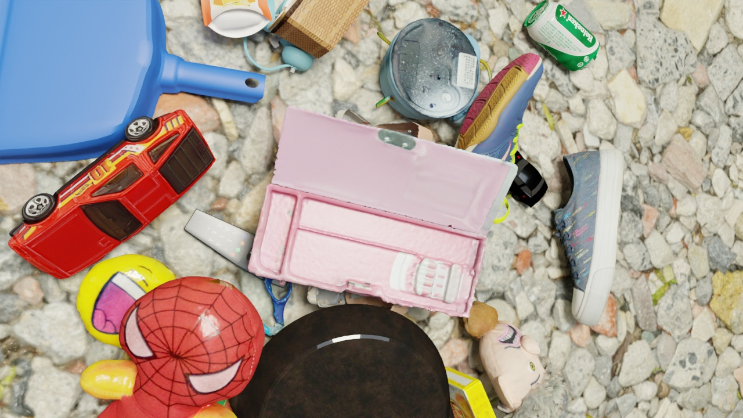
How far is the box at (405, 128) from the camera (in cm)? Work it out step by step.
Endpoints: (352, 109), (320, 307)
Physical size: about 22.2 cm
Size in the image = sqrt((352 - 320)^2 + (307 - 109)^2) = 201 px
Focal length: about 530 px
Distance = focal length * physical size / size in the image = 530 * 22.2 / 201 = 58.5 cm
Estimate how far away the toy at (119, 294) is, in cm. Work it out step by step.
Endpoints: (153, 257), (91, 335)
Physical size: about 9.7 cm
Size in the image = sqrt((153 - 91)^2 + (335 - 257)^2) = 100 px
Distance = focal length * physical size / size in the image = 530 * 9.7 / 100 = 51.4 cm
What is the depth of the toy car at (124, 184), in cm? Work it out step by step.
Endpoints: (23, 257), (197, 127)
Physical size: about 20.4 cm
Size in the image = sqrt((197 - 23)^2 + (257 - 127)^2) = 217 px
Distance = focal length * physical size / size in the image = 530 * 20.4 / 217 = 49.8 cm
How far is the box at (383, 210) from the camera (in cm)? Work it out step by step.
Endpoints: (267, 188), (487, 238)
Physical size: about 22.5 cm
Size in the image = sqrt((487 - 267)^2 + (238 - 188)^2) = 226 px
Distance = focal length * physical size / size in the image = 530 * 22.5 / 226 = 52.8 cm
